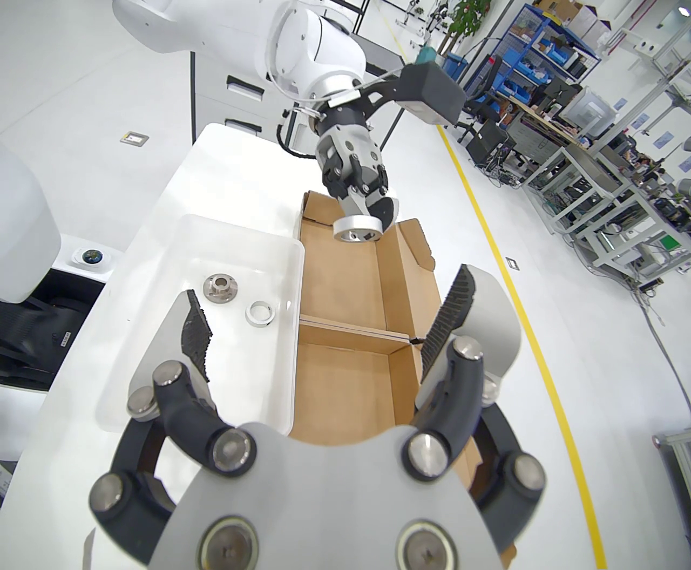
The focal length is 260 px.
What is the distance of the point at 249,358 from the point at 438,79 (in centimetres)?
42.1

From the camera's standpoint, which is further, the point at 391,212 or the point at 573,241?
the point at 573,241

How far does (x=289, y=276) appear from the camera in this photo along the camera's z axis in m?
0.47

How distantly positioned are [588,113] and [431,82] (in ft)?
15.74

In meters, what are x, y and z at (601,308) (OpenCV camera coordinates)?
(2.711, 0.331, 2.404)

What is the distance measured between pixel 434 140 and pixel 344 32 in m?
3.51

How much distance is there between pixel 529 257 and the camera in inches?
95.45

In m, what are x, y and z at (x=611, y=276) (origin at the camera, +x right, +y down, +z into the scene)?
(3.441, 0.014, 2.910)

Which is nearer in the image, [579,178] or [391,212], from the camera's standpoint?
[391,212]

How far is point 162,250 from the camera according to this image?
1.489ft

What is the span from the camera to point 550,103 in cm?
308.8

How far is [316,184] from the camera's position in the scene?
2.373 feet

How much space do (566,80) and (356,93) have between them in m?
6.30

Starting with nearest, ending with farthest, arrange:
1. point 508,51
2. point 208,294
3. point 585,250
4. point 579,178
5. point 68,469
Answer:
1. point 68,469
2. point 208,294
3. point 585,250
4. point 579,178
5. point 508,51

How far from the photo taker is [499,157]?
3.29 m

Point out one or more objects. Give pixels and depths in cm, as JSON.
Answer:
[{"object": "washer", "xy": [261, 314], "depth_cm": 45.6}, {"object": "counter", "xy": [177, 177], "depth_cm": 56.2}, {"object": "flanged hub", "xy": [219, 285], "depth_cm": 45.1}]

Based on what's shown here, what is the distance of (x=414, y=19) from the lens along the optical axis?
18.057 ft

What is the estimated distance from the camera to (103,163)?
1341 millimetres
